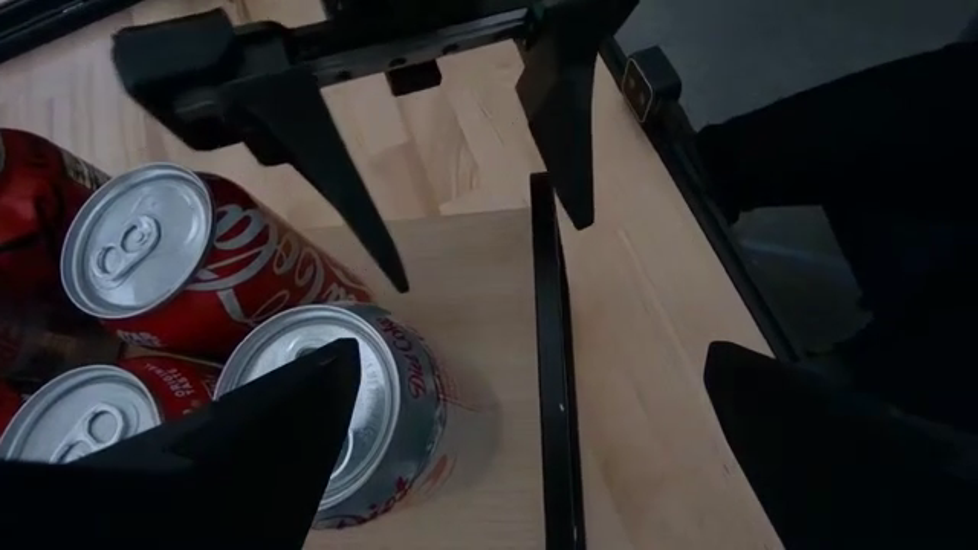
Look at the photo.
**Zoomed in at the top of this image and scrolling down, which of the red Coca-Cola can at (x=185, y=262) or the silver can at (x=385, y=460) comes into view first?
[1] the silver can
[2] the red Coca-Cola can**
2

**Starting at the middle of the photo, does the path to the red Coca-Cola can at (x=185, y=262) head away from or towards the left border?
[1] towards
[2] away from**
1

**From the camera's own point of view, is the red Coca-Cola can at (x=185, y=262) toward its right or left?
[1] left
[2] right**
1

